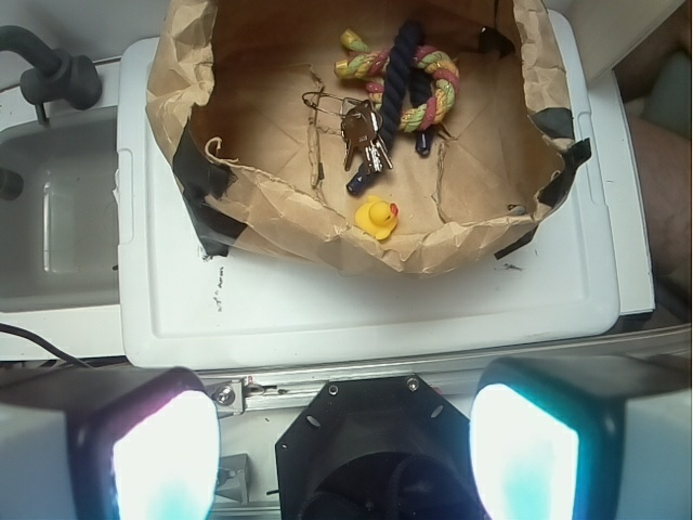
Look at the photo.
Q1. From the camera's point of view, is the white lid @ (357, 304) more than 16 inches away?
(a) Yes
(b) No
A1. b

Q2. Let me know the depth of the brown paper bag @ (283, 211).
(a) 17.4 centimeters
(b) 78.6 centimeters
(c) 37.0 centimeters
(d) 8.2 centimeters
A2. a

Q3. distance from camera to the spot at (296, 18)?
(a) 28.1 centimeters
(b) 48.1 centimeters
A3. a

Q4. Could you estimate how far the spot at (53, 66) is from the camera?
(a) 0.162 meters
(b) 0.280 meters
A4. b

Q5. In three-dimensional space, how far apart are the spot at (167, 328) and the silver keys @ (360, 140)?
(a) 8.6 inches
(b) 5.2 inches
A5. a

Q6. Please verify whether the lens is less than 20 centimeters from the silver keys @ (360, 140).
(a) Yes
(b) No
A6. b

